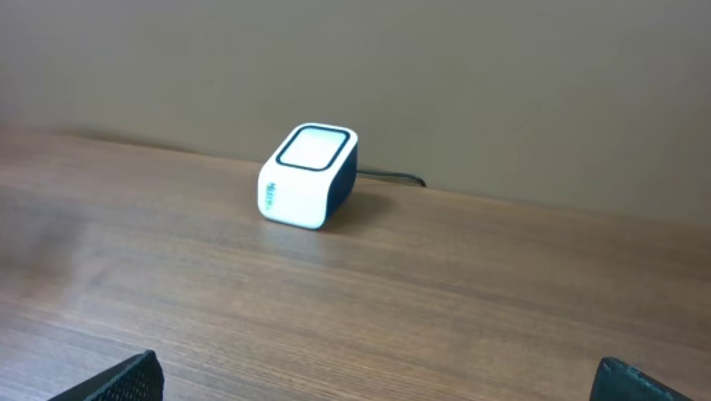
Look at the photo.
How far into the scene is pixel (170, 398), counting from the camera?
11.9 in
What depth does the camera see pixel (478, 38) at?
20.9 in
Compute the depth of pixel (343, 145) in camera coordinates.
21.2 in
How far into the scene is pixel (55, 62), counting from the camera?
29.3 in
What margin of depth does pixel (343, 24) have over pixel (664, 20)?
4.4 in
